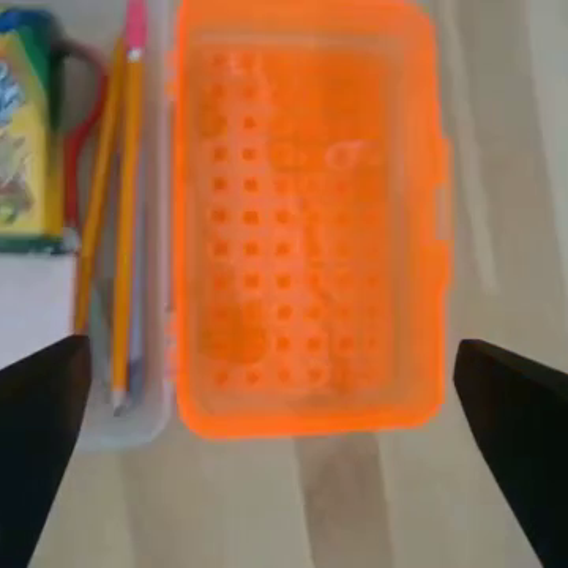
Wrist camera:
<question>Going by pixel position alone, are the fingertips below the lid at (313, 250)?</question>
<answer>Yes.</answer>
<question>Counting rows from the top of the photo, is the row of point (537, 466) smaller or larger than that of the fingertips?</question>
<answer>Larger.</answer>
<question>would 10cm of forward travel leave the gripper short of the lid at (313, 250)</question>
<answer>Yes.</answer>
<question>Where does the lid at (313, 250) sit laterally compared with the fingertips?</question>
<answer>1.5in to the right.</answer>
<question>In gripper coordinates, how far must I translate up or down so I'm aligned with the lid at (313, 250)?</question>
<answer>1.0in down.</answer>
